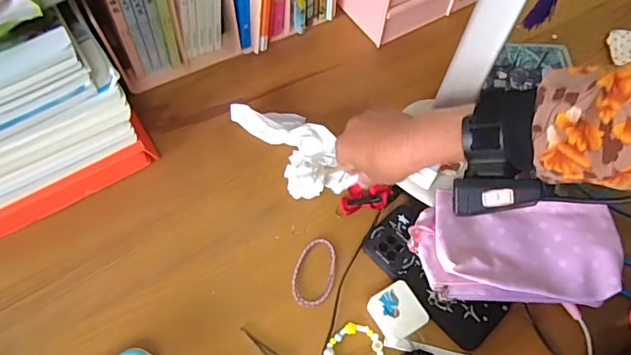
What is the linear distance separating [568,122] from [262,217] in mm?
334

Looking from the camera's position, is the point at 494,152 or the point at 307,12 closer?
the point at 494,152

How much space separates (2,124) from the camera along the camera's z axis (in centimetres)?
42.8

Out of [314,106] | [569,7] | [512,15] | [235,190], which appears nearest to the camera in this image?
[512,15]

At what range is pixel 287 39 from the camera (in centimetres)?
69.1

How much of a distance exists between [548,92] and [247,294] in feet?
1.148

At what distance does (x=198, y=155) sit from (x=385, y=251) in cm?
25.5

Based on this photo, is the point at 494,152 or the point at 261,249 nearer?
the point at 494,152

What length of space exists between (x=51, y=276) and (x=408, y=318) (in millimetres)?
384

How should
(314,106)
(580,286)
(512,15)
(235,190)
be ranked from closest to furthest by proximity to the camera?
(512,15), (580,286), (235,190), (314,106)

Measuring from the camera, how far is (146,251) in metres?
0.520

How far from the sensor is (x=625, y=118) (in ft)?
1.038

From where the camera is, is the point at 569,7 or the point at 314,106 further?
the point at 569,7

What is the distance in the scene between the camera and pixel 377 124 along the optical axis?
0.446m

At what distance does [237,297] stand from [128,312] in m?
0.114

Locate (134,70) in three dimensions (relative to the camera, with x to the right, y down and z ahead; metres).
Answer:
(-0.245, -0.145, 0.629)

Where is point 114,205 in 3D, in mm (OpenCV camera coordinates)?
(-236, 33, 545)

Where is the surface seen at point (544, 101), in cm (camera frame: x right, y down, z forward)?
(17.0, -5.6, 34.5)

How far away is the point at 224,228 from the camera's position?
0.536 m

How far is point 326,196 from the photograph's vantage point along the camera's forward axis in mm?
564

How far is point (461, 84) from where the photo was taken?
0.431 metres

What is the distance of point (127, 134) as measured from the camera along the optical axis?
52.3 centimetres

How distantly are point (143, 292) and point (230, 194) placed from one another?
0.143 m
